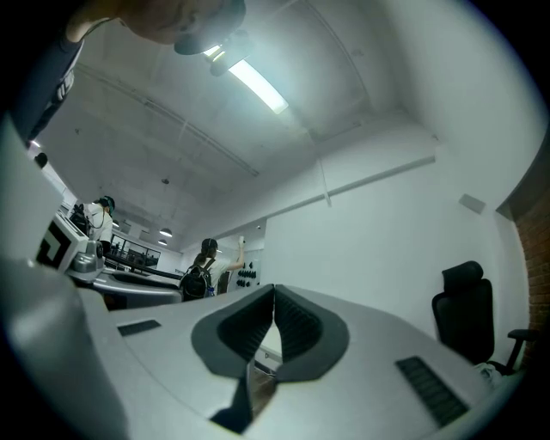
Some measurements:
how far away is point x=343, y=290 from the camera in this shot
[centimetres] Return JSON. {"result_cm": 98.1}
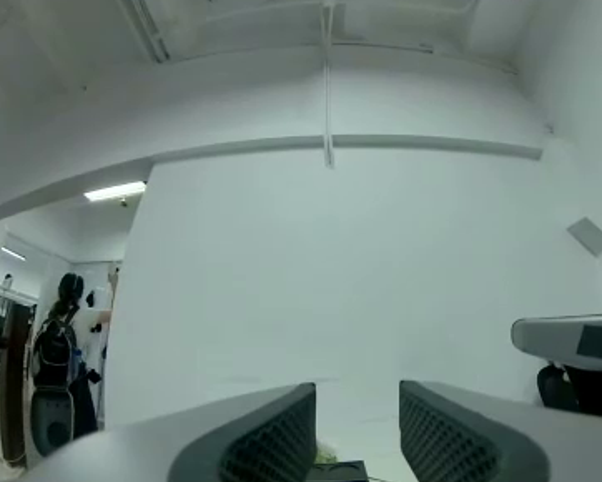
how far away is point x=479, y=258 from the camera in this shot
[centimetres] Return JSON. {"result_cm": 88.4}
